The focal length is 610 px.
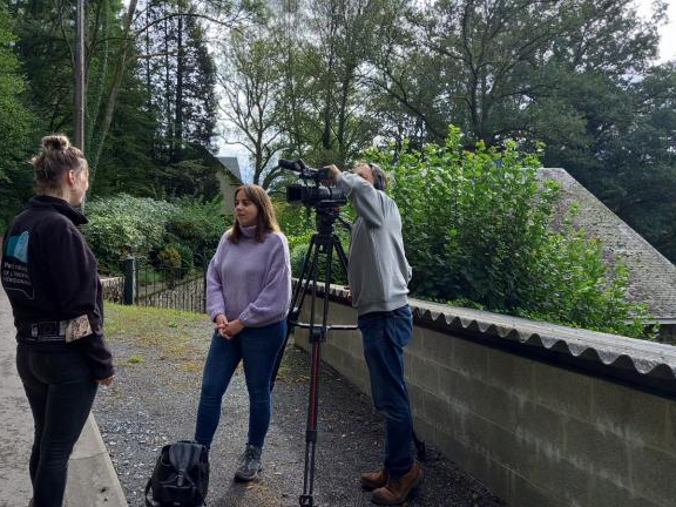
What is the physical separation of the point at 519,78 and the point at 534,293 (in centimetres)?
2505

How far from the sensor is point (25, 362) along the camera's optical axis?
2.49 meters

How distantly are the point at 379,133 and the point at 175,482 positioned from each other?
2875 centimetres

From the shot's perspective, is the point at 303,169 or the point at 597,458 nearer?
the point at 597,458

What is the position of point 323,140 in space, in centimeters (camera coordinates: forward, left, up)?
(3162, 77, 590)

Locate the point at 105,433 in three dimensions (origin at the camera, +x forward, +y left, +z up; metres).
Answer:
(4.35, 1.67, -1.29)

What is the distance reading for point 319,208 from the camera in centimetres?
341

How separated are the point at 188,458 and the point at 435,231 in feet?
14.0

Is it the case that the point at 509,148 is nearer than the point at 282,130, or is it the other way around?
the point at 509,148

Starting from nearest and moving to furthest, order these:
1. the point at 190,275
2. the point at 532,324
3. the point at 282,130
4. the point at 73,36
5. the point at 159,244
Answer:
1. the point at 532,324
2. the point at 190,275
3. the point at 159,244
4. the point at 73,36
5. the point at 282,130

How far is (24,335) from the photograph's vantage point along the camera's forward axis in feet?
8.04

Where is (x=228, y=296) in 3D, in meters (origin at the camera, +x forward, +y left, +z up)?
(3.53, 0.64, -0.25)

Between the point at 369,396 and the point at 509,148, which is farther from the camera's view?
the point at 509,148

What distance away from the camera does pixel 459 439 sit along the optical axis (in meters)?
3.93

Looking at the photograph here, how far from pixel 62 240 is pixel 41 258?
108 mm

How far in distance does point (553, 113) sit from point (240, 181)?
2187 centimetres

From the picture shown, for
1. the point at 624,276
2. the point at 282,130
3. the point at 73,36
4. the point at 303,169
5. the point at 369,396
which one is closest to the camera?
the point at 303,169

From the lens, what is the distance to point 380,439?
4.48 m

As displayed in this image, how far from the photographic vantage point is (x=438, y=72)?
1133 inches

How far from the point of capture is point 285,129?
3317cm

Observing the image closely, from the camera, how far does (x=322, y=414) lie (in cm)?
500

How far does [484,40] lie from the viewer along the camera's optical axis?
91.7 feet

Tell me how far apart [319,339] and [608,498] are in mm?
1580
